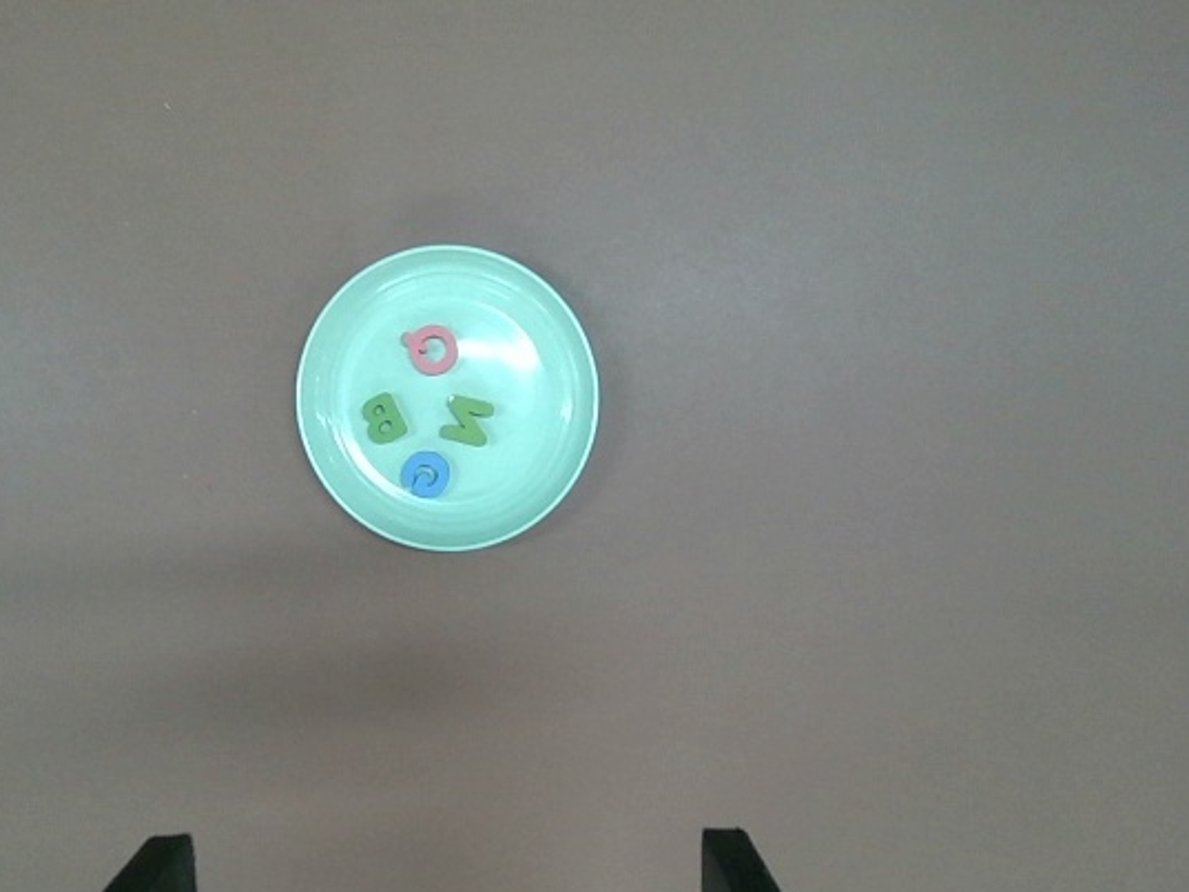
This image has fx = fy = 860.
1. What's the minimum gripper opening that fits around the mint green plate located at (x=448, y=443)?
About 7.7 inches
